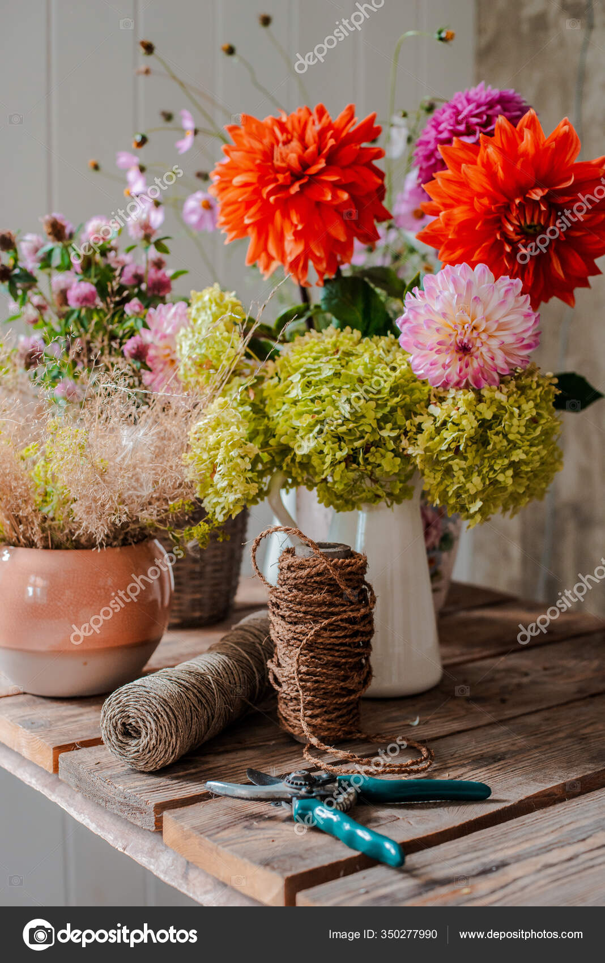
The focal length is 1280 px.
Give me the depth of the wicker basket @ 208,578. Depth: 119.9 centimeters.
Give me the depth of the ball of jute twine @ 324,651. Depth: 91.3 centimeters.
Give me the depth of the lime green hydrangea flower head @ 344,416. Depth: 94.6 centimeters.
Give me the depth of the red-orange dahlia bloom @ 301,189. Depth: 100.4 centimeters.
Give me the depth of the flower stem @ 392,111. Depth: 128.8 centimeters.
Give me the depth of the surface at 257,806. Depth: 85.8 centimeters.
